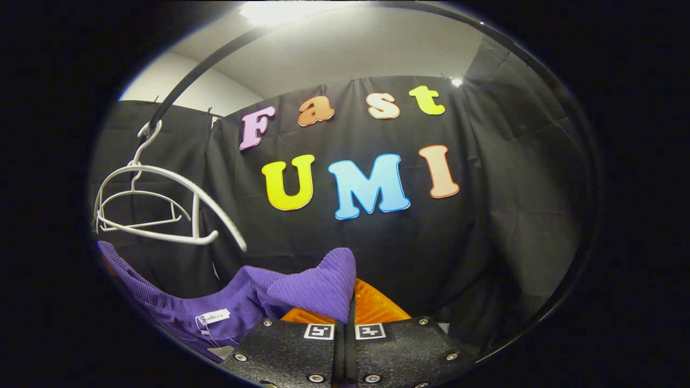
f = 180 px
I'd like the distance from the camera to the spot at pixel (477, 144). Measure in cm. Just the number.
60.4
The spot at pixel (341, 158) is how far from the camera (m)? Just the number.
0.745
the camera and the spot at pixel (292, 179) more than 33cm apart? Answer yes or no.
yes
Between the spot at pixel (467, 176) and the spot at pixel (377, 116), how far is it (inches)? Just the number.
20.8
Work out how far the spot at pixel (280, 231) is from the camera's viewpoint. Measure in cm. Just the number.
73.0
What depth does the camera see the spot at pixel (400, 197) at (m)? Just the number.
0.708
